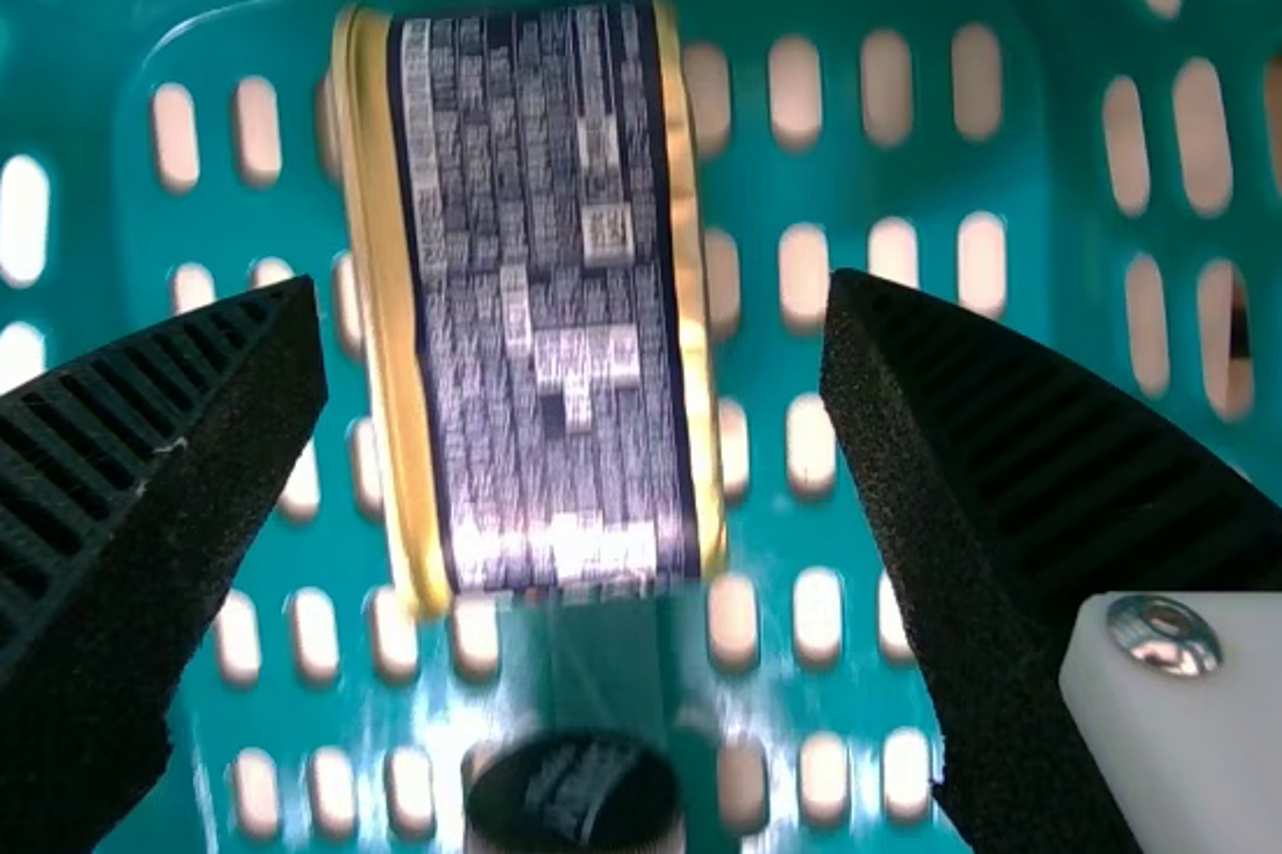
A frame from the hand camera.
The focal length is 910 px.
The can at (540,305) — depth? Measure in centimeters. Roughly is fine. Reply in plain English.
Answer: I'd say 13 centimetres.
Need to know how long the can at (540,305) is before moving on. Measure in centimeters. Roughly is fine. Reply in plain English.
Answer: It's about 9 centimetres long.
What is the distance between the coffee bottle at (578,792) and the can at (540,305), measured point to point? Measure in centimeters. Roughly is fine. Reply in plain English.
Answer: Roughly 9 centimetres.
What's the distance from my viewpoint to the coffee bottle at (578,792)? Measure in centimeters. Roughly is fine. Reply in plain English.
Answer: 16 centimetres from the camera.
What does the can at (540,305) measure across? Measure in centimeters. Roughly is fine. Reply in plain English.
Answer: Somewhere near 5 centimetres.
